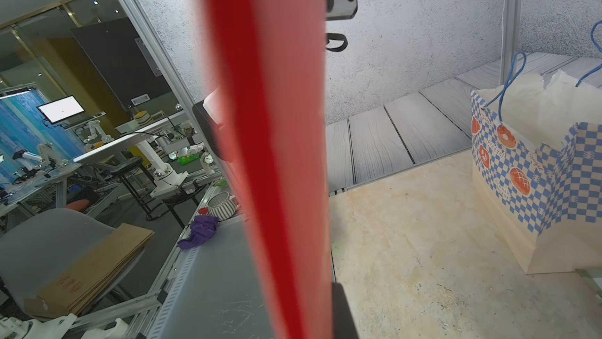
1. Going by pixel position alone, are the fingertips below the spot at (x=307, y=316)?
No.
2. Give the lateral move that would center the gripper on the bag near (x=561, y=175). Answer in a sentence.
To be in line with the bag near (x=561, y=175), the fingertips should slide 35.4 cm right.
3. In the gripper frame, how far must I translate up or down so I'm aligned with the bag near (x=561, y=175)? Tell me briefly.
Shift 9.7 cm down.
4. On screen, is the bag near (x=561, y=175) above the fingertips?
Yes.
